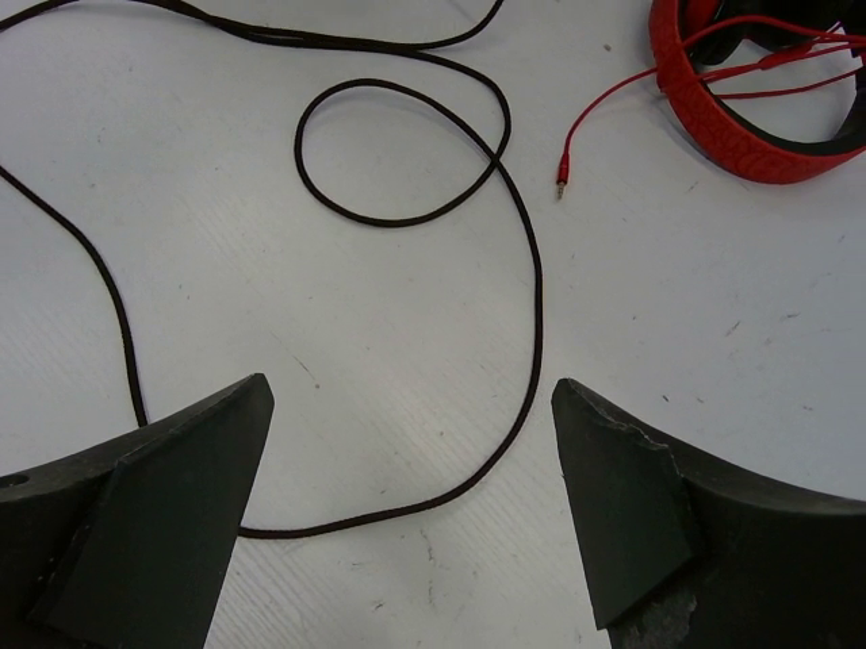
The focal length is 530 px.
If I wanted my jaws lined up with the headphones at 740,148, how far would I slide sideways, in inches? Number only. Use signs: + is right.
8.1

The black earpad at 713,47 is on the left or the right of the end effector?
right

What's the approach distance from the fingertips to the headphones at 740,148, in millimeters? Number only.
232

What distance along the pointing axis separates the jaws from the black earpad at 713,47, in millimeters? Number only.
292

